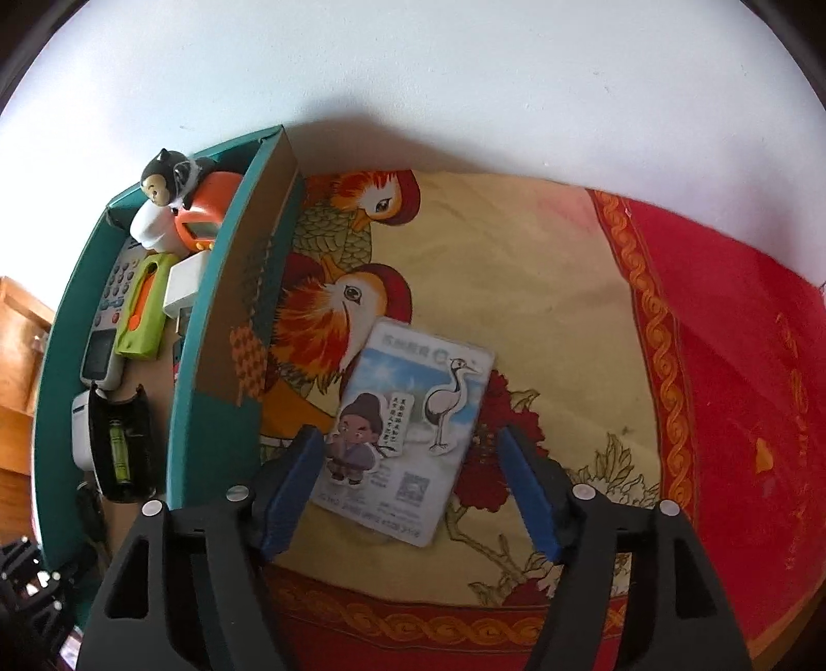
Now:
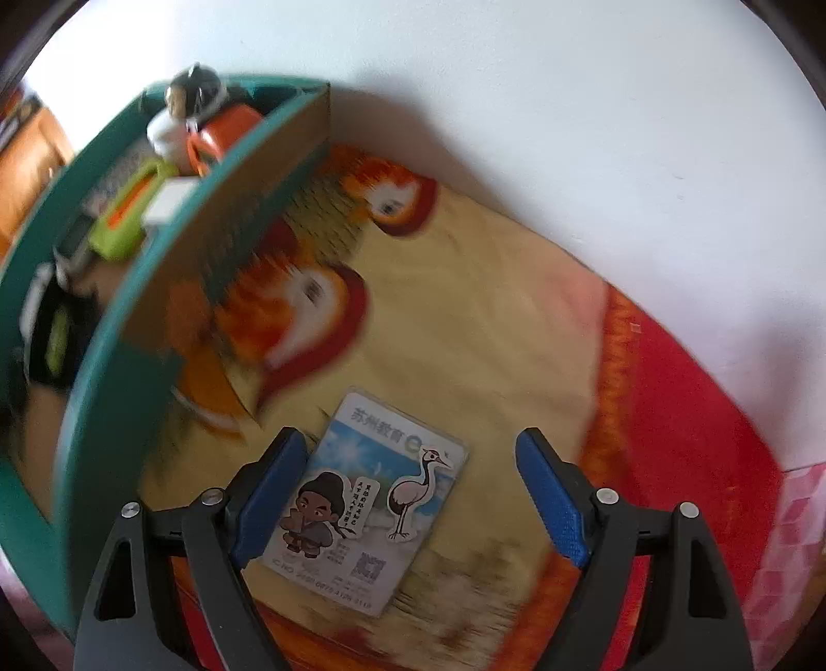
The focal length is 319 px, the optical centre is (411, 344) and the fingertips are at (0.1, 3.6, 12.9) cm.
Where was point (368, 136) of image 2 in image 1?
[335, 157]
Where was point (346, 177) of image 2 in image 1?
[332, 198]
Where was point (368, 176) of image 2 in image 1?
[351, 190]
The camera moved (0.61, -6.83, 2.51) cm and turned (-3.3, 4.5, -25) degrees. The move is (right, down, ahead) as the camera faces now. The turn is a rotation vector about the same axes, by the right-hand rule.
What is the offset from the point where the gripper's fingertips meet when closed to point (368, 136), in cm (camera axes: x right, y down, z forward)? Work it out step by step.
In image 1: (335, 157)
Lens distortion: too large to triangulate
Depth by eye ≈ 13.8 cm
Right of the camera ≈ -2.2 cm
Down from the camera ≈ -10.8 cm
Offset = (right, down, depth) − fingertips = (-2.2, -10.8, 13.8) − (0.1, 3.6, 12.9) = (-2.3, -14.4, 0.9) cm
Between the fingers? no
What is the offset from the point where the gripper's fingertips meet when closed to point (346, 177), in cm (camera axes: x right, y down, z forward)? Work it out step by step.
In image 1: (332, 198)
Lens distortion: too large to triangulate
Depth by eye ≈ 16.0 cm
Right of the camera ≈ -3.7 cm
Down from the camera ≈ -9.5 cm
Offset = (right, down, depth) − fingertips = (-3.7, -9.5, 16.0) − (0.1, 3.6, 12.9) = (-3.8, -13.1, 3.1) cm
Between the fingers? no
